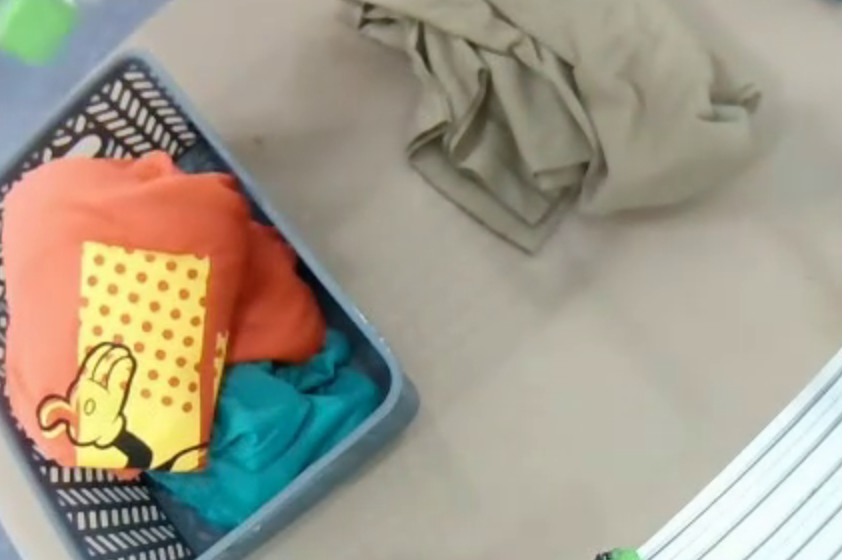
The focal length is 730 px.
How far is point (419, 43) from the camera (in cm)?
49.2
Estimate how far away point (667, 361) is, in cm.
45.9
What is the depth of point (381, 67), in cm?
53.3
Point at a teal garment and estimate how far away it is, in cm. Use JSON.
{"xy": [281, 443], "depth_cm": 44.4}
